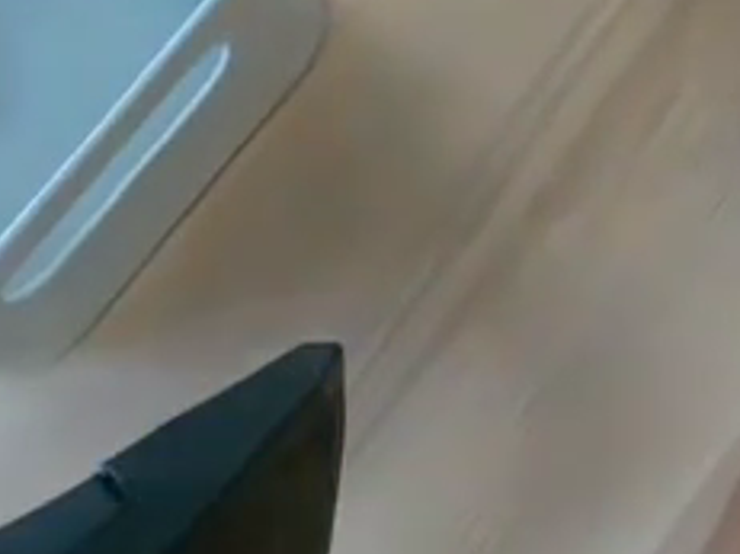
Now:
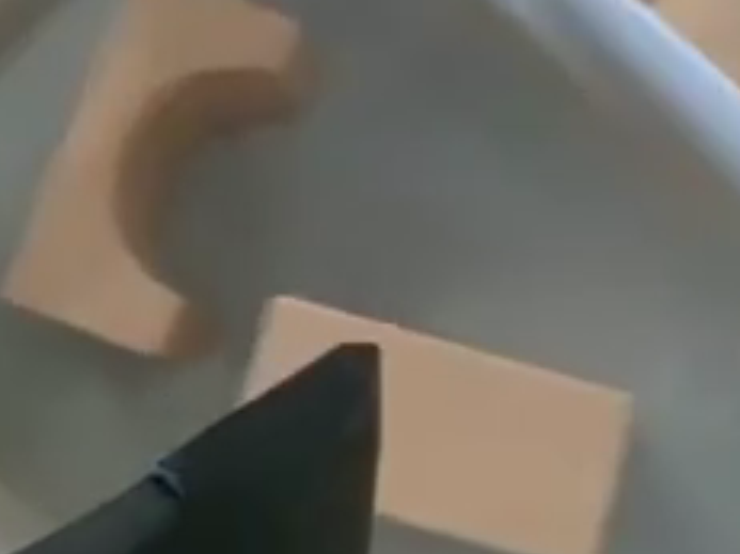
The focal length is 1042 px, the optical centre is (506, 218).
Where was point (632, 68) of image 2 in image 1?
out of view
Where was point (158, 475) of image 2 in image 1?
on the gripper
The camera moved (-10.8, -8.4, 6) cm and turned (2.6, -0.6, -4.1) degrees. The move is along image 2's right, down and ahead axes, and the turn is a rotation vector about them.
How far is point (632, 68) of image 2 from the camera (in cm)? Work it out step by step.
Same point in image 1: out of view, so can't triangulate
Depth by eye: about 17.3 cm
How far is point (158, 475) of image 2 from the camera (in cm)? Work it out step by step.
Same point in image 1: it moves with the camera, so can't triangulate
Depth by eye: about 7.4 cm
